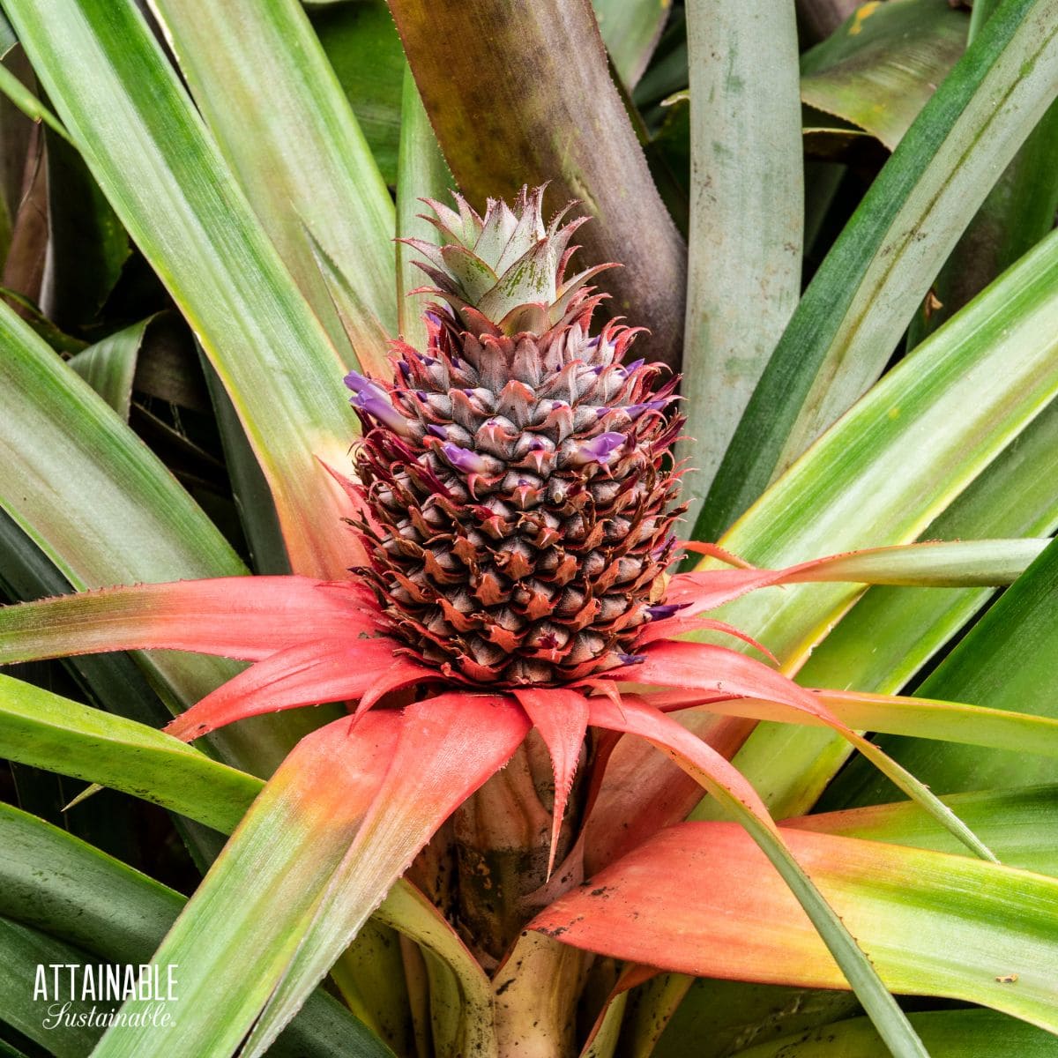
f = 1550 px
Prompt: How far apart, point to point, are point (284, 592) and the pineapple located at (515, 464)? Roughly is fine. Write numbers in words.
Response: eight centimetres

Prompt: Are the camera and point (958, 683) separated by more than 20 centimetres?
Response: yes

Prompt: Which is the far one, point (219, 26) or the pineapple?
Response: point (219, 26)

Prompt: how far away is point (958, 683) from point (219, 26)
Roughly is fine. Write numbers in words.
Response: thirty-one centimetres

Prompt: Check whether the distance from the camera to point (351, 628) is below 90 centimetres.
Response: yes

